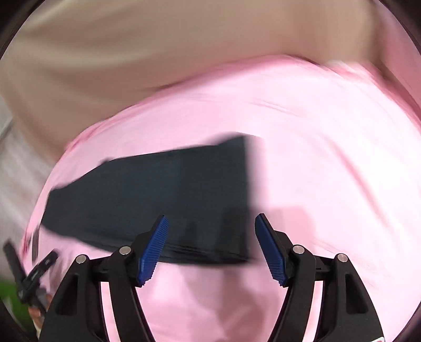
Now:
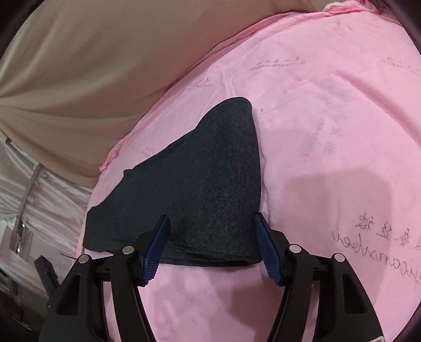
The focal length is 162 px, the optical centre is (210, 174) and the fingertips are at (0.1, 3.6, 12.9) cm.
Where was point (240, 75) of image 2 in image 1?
[243, 105]
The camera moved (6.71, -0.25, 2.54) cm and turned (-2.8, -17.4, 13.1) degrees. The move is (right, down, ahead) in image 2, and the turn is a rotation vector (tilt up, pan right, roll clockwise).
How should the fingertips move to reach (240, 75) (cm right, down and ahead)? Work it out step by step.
Same point in image 1: (243, 105)
Lens distortion: too large to triangulate
Estimated depth ≈ 25.3 cm
Right of the camera ≈ 5.4 cm
Down from the camera ≈ -18.1 cm
Offset = (right, down, depth) - fingertips = (5.4, -18.1, 25.3) - (0.1, 3.6, 12.9) = (5.3, -21.7, 12.4) cm
Between the fingers? no
